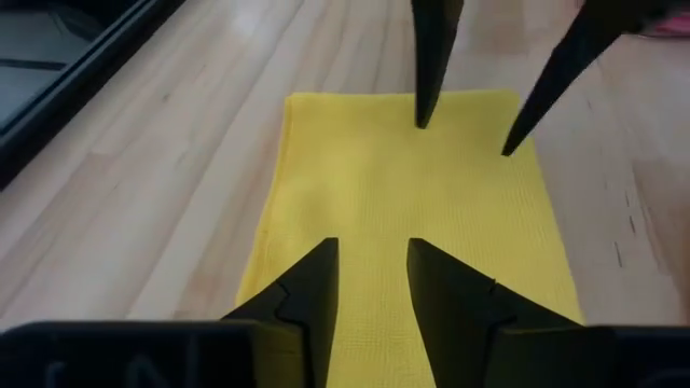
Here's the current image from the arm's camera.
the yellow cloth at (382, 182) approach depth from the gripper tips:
10.1 centimetres
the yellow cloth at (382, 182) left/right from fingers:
1.0 centimetres to the right
